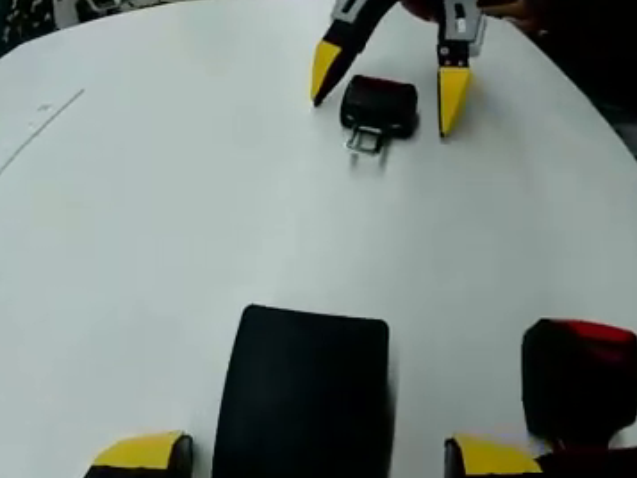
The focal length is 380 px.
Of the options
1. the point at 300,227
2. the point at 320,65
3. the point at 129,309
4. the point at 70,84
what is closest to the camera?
the point at 129,309

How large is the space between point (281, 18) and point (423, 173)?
0.400 meters

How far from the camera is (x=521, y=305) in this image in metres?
0.159

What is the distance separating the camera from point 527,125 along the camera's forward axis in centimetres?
27.8

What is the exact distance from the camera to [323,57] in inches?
10.29

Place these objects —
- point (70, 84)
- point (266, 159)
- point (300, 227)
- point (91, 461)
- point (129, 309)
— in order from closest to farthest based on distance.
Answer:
point (91, 461) < point (129, 309) < point (300, 227) < point (266, 159) < point (70, 84)

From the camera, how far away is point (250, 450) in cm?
9.4

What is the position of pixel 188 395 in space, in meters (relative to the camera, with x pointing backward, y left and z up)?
(-0.131, 0.051, -0.060)

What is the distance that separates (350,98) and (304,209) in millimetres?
92

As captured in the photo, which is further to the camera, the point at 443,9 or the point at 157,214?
the point at 443,9

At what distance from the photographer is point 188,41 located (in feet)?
1.390

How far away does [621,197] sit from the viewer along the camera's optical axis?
0.724 feet

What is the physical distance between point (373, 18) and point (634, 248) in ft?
0.828

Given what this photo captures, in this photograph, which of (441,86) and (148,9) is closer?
(441,86)

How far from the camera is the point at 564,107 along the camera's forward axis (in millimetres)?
316

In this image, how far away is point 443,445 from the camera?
11.8 cm

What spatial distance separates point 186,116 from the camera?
0.276 meters

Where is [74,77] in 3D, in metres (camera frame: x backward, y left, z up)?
(-0.384, 0.316, 0.216)

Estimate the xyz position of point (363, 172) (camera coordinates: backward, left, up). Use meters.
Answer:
(-0.224, -0.027, 0.040)

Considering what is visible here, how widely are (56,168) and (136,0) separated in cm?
437.6

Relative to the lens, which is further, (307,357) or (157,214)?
(157,214)

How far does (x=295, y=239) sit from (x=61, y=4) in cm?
415.7

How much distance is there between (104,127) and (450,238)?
0.281 meters
